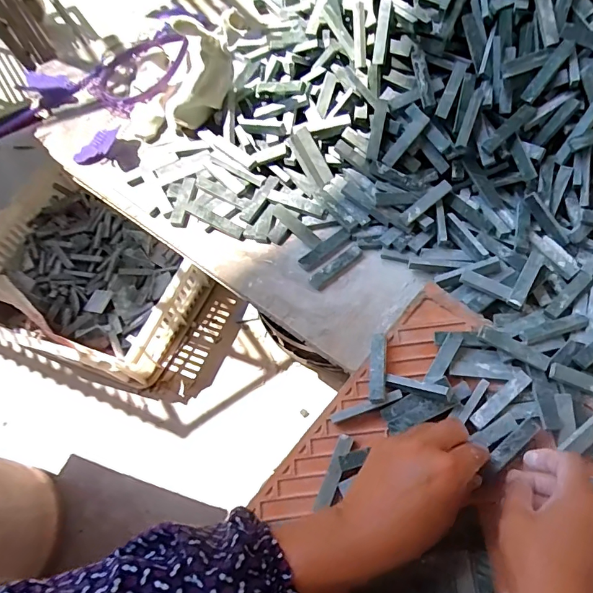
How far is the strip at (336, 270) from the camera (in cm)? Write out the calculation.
Edge pixels: (311, 286), (360, 248)
Real size ≈ 6.2 cm
Apparent size = √((360 − 311)² + (286 − 248)²) = 62 px
Focal length ≈ 440 px
Depth = focal length × real size ÷ apparent size = 440 × 6.2 ÷ 62 = 44.0 cm
